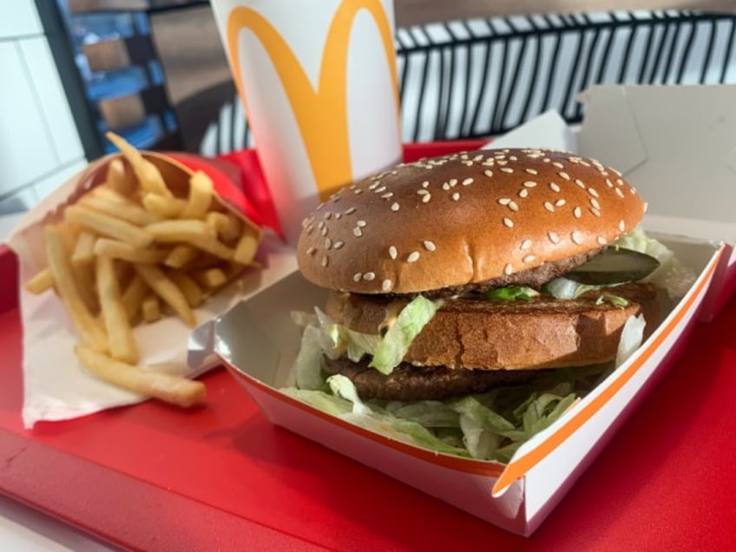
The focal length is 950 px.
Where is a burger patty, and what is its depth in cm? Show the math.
Position in the image: (515, 279)
Opposite edges: (390, 296), (603, 247)
Size in the image = √((603 - 390)² + (296 - 247)²) = 219 px
Physical size ≈ 6.4 cm
Distance from the camera = focal length × physical size / size in the image = 950 × 6.4 / 219 = 27.8 cm
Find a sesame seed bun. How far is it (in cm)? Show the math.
Position in the image: (463, 220)
Opposite edges: (297, 248), (635, 191)
Size in the image = √((635 - 297)² + (248 - 191)²) = 343 px
Physical size ≈ 10.0 cm
Distance from the camera = focal length × physical size / size in the image = 950 × 10.0 / 343 = 27.7 cm
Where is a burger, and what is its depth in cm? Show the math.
Position in the image: (476, 273)
Opposite edges: (318, 310), (651, 258)
Size in the image = √((651 - 318)² + (310 - 258)²) = 337 px
Physical size ≈ 9.8 cm
Distance from the camera = focal length × physical size / size in the image = 950 × 9.8 / 337 = 27.6 cm
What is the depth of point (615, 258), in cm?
29.6
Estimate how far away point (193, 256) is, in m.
0.389
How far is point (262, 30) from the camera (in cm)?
36.1
